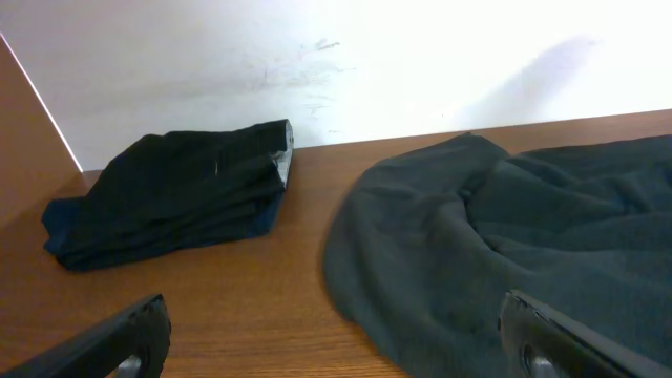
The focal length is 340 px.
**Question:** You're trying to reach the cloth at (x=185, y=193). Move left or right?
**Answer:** left

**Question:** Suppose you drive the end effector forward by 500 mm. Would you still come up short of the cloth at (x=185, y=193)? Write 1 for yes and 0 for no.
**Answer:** 0

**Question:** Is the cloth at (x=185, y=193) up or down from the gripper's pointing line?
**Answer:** down

